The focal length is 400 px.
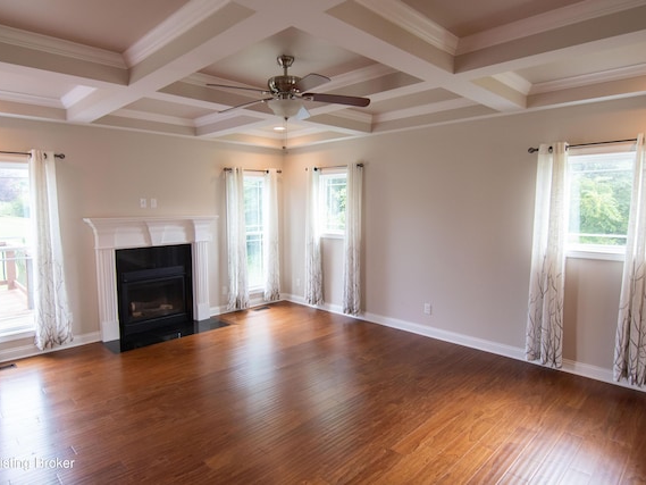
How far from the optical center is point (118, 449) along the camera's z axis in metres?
2.70

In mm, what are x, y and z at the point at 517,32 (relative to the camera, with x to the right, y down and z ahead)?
(1226, -1329, 2602)

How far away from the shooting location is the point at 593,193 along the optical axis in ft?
12.7

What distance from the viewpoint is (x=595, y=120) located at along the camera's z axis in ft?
12.3

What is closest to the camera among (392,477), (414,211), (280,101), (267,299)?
(392,477)

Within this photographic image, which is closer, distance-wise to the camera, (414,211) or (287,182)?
(414,211)

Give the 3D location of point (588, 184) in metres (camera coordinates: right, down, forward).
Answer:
(2.49, -0.54, 3.88)

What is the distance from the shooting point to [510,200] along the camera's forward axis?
14.2 ft

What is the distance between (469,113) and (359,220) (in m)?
1.96

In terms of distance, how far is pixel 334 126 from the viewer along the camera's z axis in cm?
475

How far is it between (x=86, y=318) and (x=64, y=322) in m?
0.27

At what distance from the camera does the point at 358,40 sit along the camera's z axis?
2289 mm

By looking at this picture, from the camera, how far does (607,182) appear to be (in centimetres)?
379

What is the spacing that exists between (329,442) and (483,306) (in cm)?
259

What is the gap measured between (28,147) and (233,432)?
3.63 m

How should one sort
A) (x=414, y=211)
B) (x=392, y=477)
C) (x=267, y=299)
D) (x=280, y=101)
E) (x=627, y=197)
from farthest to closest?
(x=267, y=299) > (x=414, y=211) > (x=627, y=197) > (x=280, y=101) > (x=392, y=477)

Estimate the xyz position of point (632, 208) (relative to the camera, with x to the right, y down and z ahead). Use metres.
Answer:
(2.63, -0.29, 3.53)

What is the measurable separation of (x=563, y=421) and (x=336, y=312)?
336cm

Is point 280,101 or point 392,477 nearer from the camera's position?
point 392,477

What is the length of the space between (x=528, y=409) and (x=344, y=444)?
1588mm

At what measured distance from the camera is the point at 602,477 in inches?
99.5

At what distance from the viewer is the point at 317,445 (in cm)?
278

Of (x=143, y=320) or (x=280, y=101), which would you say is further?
(x=143, y=320)
